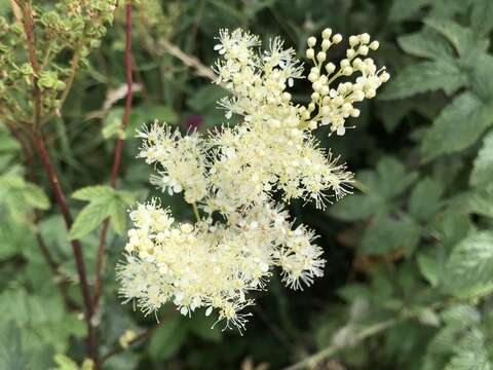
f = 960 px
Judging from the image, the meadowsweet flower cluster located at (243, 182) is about 102 mm long.
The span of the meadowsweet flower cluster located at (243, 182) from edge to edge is 64 mm.
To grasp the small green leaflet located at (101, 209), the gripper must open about 20 mm.
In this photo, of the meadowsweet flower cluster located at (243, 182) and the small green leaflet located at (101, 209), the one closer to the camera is the meadowsweet flower cluster.
